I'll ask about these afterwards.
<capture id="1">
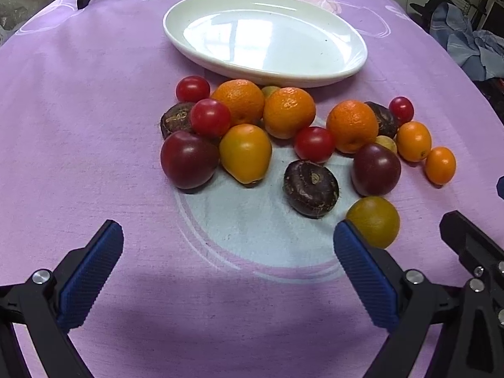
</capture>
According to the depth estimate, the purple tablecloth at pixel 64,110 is 8.9 inches from the camera.
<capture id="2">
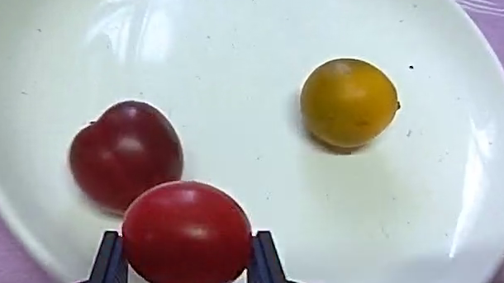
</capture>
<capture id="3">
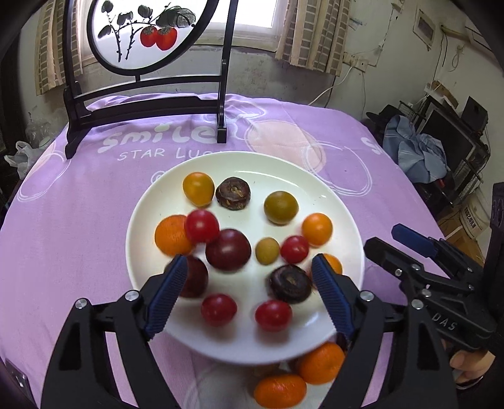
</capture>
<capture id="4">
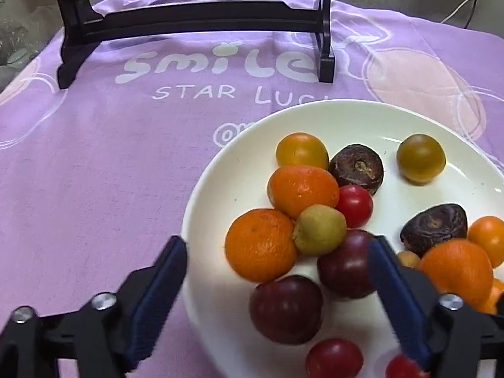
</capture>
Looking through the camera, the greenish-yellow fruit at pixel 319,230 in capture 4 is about 5.8 inches away.
